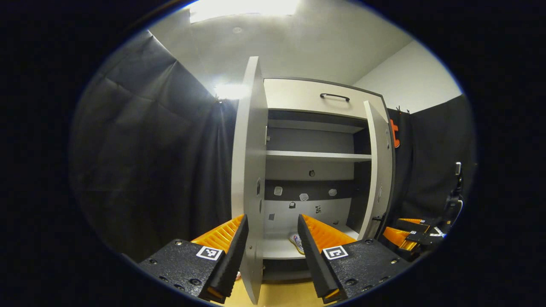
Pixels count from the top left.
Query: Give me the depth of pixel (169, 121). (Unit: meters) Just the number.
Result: 0.432
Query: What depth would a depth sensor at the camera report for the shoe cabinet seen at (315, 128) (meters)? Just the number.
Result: 0.595
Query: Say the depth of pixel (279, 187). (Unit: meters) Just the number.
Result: 0.633
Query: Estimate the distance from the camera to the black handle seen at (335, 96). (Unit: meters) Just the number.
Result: 0.401
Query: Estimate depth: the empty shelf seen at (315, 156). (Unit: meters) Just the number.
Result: 0.408
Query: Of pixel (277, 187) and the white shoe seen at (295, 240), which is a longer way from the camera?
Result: pixel (277, 187)
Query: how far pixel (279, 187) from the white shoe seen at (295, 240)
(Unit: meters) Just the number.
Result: 0.293
